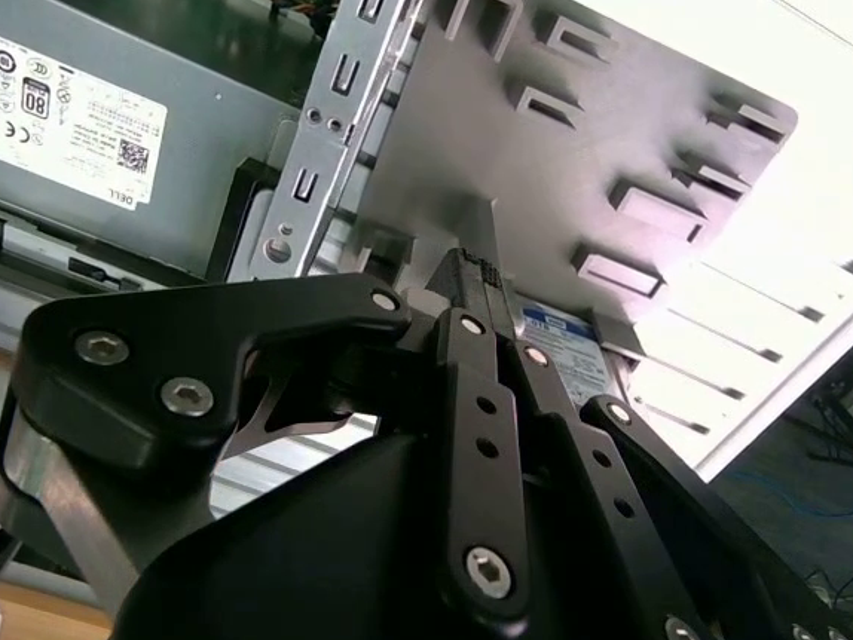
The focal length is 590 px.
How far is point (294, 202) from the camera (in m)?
0.196
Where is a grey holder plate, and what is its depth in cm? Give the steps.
Location: (617, 152)
Edges: (400, 97), (705, 245)
Span in the image = sqrt((705 - 400)^2 + (245 - 97)^2) = 339 px
True span: about 21.1 cm
Distance from the camera = focal length * true span / span in the image = 590 * 21.1 / 339 = 36.7 cm
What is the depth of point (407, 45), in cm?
32.4
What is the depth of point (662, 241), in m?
0.374
